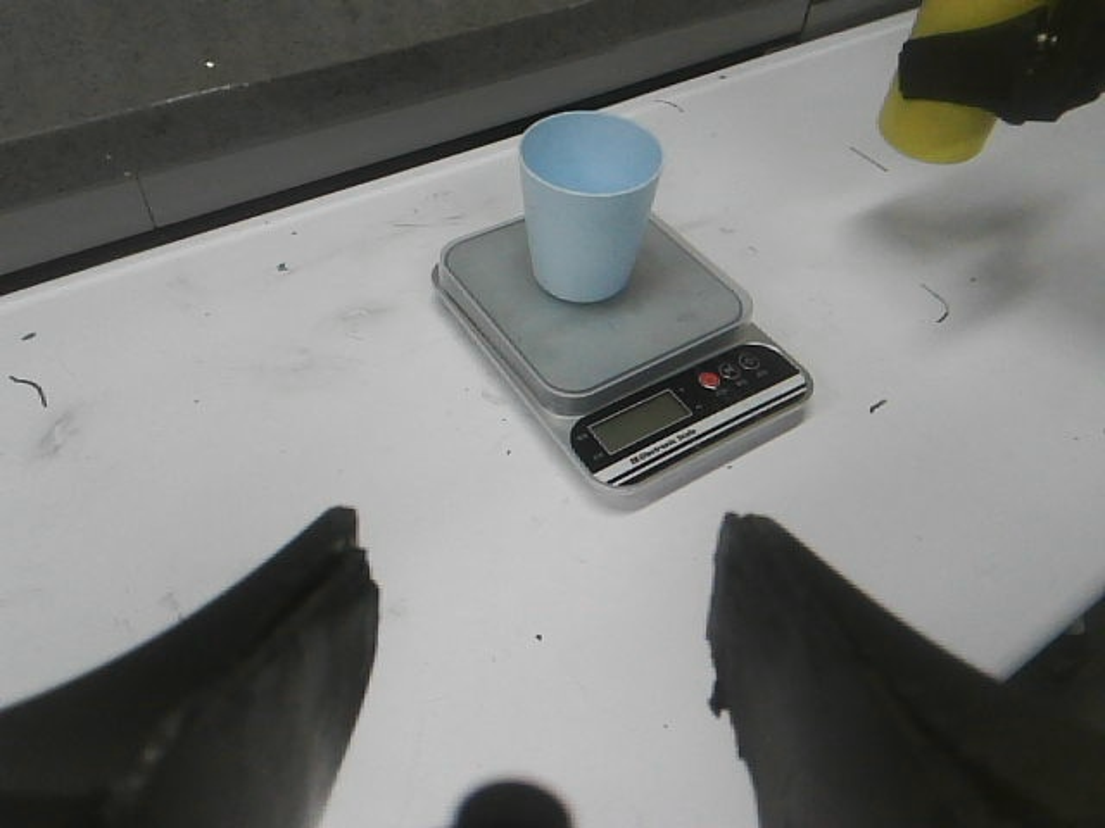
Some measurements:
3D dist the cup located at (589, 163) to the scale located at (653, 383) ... 5 inches
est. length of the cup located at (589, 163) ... 4 inches
